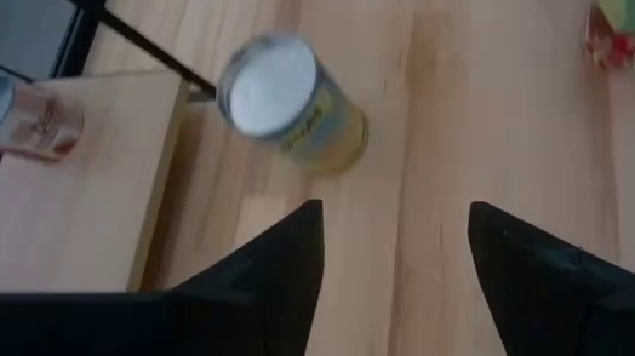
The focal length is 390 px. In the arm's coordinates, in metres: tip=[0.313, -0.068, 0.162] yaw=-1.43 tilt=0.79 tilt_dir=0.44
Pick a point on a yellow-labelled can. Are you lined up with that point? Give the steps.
Yellow-labelled can: pixel (289, 96)
Where the gripper would land if lowered straight down: (459, 280)
Error right in the picture ≈ -0.081 m
Error up in the picture ≈ 0.096 m
Picture right, in the arm's axes = (cos(yaw), sin(yaw)) = (cos(-1.43), sin(-1.43)) = (0.140, -0.990)
Picture up, in the arm's axes = (-sin(yaw), cos(yaw)) = (0.990, 0.140)
Move = error right · picture right + error up · picture up = -0.081 · (0.140, -0.990) + 0.096 · (0.990, 0.140) = (0.084, 0.094) m
Goal = tip + move = (0.313, -0.068) + (0.084, 0.094) = (0.397, 0.026) m
Length of the move = √(0.084² + 0.094²) = 0.126 m
Lined up (within 0.02 m)? 0.126 ≥ 0.02, so no
